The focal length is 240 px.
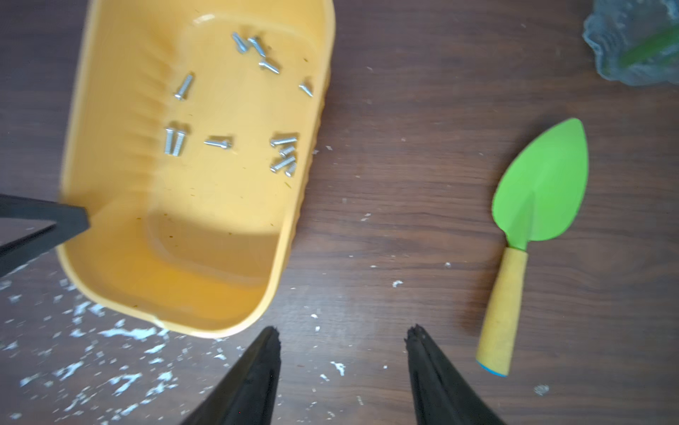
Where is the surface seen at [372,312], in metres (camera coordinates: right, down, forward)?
(0.035, 0.100, 0.247)

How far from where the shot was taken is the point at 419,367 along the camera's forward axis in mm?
85

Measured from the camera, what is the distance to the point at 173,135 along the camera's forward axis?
0.23 metres

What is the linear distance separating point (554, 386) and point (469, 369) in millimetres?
84

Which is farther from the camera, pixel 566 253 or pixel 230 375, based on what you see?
pixel 566 253

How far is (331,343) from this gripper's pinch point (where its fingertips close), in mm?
178

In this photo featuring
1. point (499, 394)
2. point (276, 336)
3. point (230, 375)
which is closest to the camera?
point (230, 375)

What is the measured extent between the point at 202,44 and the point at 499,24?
0.28 m

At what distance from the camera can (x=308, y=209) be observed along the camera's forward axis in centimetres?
24.3

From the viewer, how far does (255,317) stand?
0.16m

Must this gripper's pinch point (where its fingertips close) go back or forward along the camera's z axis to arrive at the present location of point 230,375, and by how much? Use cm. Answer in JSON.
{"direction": "back", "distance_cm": 2.5}

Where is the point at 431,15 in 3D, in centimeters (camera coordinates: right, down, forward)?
(8.5, -16.5, 21.8)

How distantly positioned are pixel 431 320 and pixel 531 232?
12.3 cm

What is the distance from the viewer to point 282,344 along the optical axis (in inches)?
10.13

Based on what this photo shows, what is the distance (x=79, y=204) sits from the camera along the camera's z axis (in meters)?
0.17

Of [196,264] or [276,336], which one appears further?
[196,264]

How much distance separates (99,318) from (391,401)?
33.8 centimetres

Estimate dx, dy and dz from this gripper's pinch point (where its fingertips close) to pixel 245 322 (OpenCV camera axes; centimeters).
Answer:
(-6.4, 2.0, 6.5)

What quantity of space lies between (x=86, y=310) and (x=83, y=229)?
0.18 m

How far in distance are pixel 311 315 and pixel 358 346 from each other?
58 mm

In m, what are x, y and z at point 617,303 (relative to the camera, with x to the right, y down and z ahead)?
(0.267, 0.085, 0.227)

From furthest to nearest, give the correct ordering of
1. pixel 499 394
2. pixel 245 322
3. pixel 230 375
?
1. pixel 499 394
2. pixel 245 322
3. pixel 230 375

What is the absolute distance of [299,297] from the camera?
0.25 metres

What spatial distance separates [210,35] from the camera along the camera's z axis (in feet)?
0.74

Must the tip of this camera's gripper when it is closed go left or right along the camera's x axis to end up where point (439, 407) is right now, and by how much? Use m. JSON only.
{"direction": "right", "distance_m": 0.029}

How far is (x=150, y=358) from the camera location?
270 mm

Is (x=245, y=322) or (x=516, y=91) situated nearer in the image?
(x=245, y=322)
